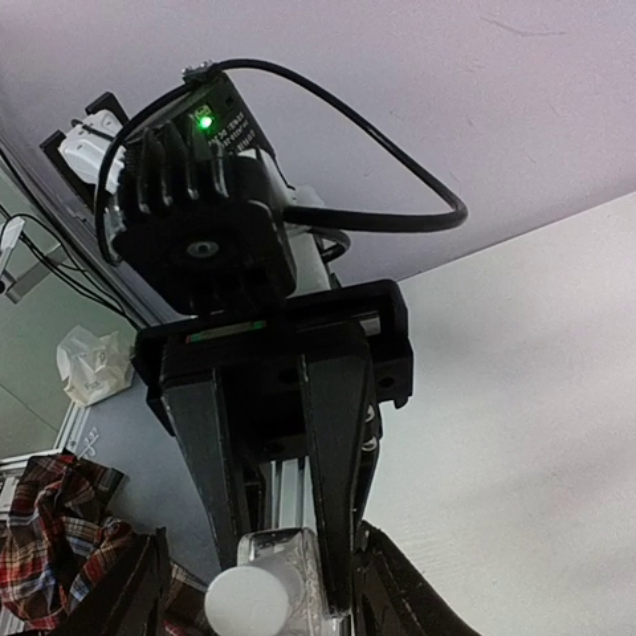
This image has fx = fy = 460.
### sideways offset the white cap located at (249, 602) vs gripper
0.2 inches left

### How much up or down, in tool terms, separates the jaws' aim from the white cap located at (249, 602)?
0.1 inches down

